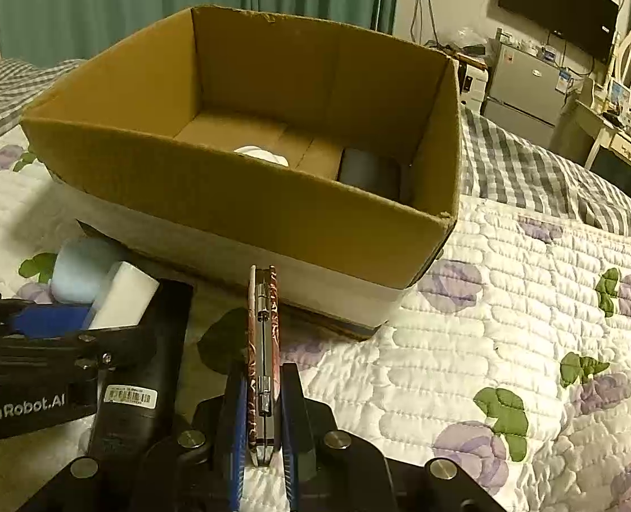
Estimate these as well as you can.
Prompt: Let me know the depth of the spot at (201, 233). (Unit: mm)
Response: 154 millimetres.

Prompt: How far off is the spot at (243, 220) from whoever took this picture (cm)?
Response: 13.9 centimetres.

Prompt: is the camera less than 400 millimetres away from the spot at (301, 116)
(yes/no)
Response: yes

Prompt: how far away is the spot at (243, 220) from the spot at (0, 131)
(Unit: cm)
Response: ~37.4 centimetres

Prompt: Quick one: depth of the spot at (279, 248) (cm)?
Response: It's 14.7 centimetres away.

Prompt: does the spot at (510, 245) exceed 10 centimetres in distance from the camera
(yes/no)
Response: yes

